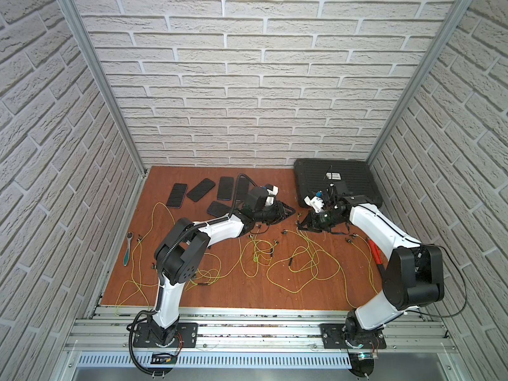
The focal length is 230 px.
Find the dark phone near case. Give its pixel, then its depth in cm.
(242, 184), 118.6 cm
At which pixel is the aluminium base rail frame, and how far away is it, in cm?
(235, 344), 74.8 cm
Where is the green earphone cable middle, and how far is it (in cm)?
(257, 251), 93.0 cm
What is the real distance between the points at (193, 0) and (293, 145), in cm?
69.7
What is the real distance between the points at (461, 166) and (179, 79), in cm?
100.1
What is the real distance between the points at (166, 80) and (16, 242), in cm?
70.4
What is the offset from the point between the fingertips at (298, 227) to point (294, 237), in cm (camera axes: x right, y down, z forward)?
0.9, 5.7, 11.3
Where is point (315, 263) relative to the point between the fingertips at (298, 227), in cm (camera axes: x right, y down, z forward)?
7.6, 14.6, 3.8
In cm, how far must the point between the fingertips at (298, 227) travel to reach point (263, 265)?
20.1
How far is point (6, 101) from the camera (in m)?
0.529
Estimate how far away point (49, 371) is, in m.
0.679
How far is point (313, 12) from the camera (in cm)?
73.0
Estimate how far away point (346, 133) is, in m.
1.099
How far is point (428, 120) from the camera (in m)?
0.837
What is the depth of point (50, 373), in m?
0.682
